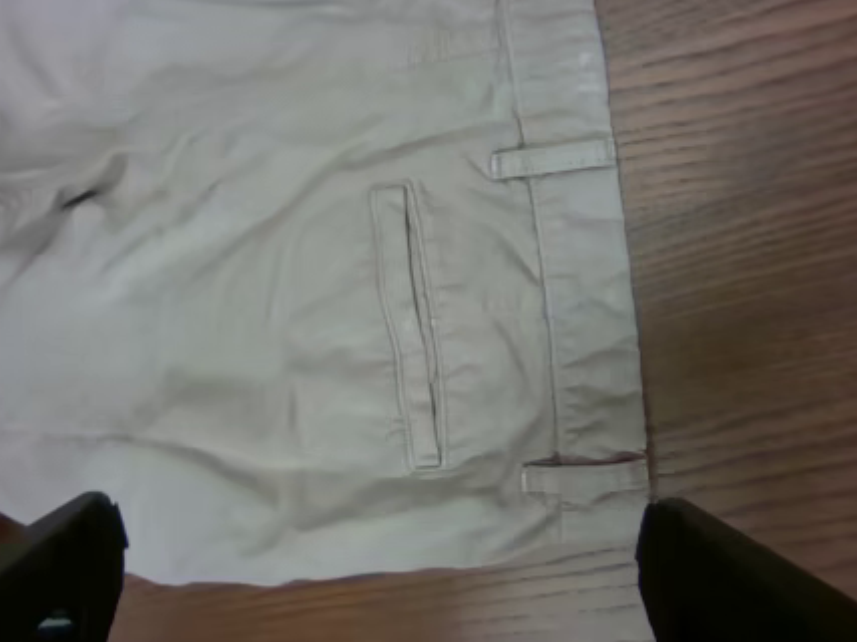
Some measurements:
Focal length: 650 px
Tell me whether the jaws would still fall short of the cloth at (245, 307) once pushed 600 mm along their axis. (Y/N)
N
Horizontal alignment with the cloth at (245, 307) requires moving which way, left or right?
left
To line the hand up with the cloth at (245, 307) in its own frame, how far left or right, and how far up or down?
left 77 mm; down 89 mm
